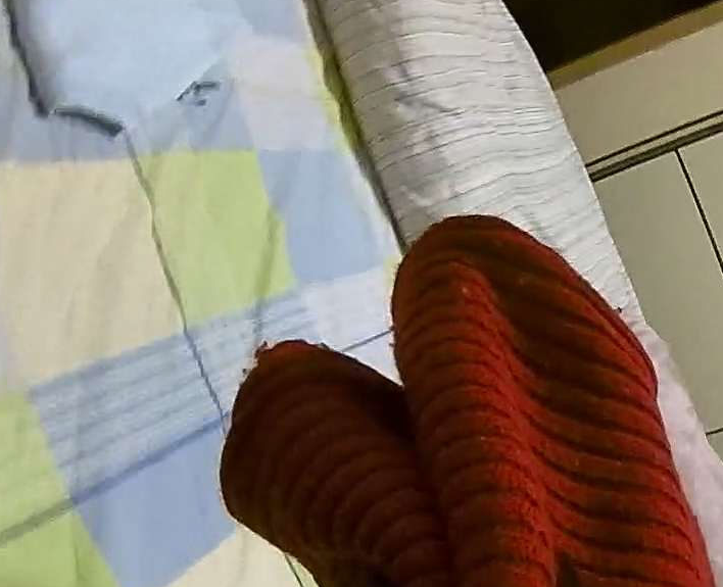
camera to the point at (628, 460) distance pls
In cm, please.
Looking through the camera, the point at (628, 460) is about 12.7 cm away.
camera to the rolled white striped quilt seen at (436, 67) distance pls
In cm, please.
Looking through the camera, the rolled white striped quilt seen at (436, 67) is about 87.1 cm away.
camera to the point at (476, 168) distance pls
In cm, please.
Looking through the camera, the point at (476, 168) is about 90.8 cm away.
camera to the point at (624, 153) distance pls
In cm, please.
Looking through the camera, the point at (624, 153) is about 208.3 cm away.
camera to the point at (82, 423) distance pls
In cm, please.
Looking through the camera, the point at (82, 423) is about 46.3 cm away.
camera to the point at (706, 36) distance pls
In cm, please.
Looking through the camera, the point at (706, 36) is about 195.3 cm away.
